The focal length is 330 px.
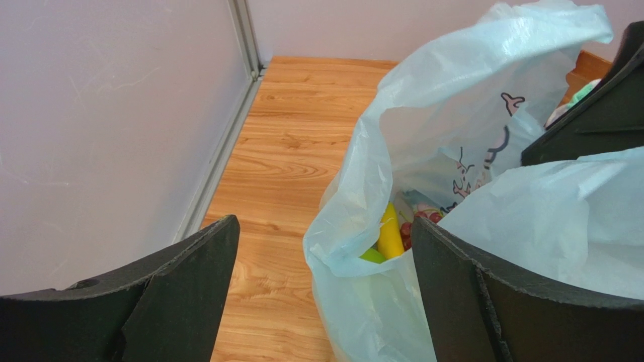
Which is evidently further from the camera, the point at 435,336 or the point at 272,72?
the point at 272,72

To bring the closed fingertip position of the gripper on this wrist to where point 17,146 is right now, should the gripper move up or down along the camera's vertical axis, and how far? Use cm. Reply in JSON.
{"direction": "up", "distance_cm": 5.2}

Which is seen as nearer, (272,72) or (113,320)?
(113,320)

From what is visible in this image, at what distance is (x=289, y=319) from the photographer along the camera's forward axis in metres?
0.408

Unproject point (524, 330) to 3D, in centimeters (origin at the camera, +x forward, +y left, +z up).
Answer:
(6.4, -3.9, -2.9)

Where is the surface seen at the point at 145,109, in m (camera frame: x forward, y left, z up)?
(0.441, 0.246, 0.101)

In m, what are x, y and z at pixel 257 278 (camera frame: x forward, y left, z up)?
(0.441, 0.094, -0.127)

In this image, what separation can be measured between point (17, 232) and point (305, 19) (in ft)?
1.977

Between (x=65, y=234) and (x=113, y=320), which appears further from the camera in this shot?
(x=65, y=234)

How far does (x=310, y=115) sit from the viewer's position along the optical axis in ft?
2.072

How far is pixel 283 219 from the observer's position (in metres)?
0.496

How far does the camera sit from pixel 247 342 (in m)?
0.393

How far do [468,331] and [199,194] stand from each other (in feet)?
1.844

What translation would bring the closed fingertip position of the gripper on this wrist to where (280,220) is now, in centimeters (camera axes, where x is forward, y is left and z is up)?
(34.4, 6.9, -3.6)

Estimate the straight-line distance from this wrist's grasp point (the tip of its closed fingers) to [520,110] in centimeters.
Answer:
18.8

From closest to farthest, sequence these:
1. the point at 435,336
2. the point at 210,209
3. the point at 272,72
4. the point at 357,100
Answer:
the point at 435,336 < the point at 210,209 < the point at 357,100 < the point at 272,72

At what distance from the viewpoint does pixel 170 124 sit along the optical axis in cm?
49.7

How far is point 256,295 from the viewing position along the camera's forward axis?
427 mm

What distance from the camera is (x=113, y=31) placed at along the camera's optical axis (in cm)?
37.6

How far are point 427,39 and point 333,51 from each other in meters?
0.202

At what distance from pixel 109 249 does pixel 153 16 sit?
313 mm

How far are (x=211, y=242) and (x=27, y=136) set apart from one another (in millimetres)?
302

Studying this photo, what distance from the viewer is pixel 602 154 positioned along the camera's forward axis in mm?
198

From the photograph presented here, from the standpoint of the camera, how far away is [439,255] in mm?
113

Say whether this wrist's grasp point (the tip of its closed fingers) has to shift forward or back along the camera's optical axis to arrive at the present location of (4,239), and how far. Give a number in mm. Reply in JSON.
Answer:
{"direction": "forward", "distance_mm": 134}

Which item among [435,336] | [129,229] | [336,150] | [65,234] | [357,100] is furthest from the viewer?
[357,100]

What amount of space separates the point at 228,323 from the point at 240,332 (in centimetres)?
2.0
